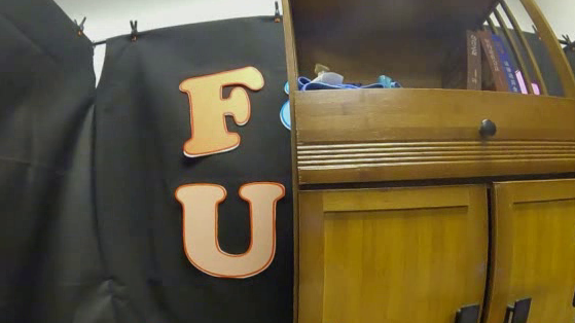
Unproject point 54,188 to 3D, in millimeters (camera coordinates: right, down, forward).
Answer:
(-604, 72, 698)

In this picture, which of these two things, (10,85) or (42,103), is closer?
(10,85)

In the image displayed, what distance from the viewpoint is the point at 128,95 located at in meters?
1.035

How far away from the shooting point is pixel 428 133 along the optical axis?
43.2cm

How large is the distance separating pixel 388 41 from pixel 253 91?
457mm

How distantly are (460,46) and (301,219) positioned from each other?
0.691m

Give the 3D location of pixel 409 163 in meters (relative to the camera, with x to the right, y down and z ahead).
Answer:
(0.165, 0.000, 0.423)

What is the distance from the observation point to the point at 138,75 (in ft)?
3.510

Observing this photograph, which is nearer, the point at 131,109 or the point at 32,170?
the point at 32,170

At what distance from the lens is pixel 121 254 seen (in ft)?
2.843

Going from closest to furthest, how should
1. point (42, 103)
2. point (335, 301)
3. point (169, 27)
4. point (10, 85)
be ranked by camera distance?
point (335, 301) < point (10, 85) < point (42, 103) < point (169, 27)

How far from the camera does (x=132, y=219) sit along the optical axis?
3.041ft

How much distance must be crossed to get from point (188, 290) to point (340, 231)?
2.306 ft

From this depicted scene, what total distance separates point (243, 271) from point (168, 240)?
0.258 metres

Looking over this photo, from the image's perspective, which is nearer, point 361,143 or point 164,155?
point 361,143

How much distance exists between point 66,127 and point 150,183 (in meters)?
0.338

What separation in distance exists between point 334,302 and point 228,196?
60.3 centimetres

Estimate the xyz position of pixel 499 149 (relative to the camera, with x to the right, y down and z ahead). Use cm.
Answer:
(31.8, -2.6, 41.8)

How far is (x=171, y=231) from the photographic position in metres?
0.938

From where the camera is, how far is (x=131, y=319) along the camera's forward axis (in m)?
0.813

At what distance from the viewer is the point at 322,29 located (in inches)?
35.43

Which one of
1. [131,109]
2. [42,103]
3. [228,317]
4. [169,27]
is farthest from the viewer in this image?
[169,27]

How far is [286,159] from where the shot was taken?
3.136 feet
